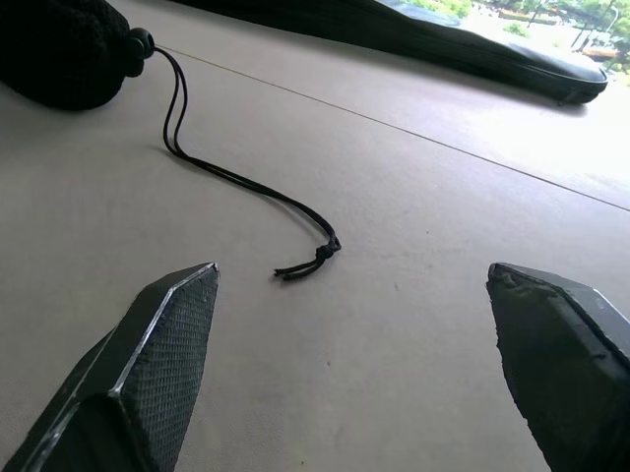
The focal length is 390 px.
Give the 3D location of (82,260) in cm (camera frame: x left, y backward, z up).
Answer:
(9.5, -15.9, -0.9)

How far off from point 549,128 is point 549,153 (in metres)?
0.065

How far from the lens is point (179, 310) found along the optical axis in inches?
3.01

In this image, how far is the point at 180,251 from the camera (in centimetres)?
17.5

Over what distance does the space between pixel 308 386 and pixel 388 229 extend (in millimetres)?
111

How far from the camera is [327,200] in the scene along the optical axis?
0.756 feet

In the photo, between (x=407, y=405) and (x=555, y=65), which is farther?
(x=555, y=65)

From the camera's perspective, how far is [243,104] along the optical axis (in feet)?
0.940

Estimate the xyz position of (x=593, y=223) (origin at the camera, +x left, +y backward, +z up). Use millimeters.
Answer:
(-215, -291, 11)

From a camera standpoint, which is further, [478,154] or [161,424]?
[478,154]

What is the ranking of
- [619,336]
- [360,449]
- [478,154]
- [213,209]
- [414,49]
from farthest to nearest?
[414,49]
[478,154]
[213,209]
[360,449]
[619,336]

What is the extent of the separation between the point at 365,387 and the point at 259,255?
0.253 ft

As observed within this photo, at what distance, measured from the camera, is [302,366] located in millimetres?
150

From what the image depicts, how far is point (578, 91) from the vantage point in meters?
0.480

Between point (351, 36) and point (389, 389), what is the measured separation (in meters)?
0.401

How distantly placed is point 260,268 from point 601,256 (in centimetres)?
23.8

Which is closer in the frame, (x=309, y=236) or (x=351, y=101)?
(x=309, y=236)

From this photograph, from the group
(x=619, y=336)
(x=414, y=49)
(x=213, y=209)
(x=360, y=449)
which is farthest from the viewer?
(x=414, y=49)

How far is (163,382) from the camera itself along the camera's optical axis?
0.069m

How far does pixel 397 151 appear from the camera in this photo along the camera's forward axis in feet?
0.965

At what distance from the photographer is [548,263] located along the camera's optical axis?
0.243 meters

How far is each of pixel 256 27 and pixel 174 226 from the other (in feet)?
1.044

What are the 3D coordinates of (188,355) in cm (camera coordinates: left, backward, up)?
(2.6, -8.1, -2.5)
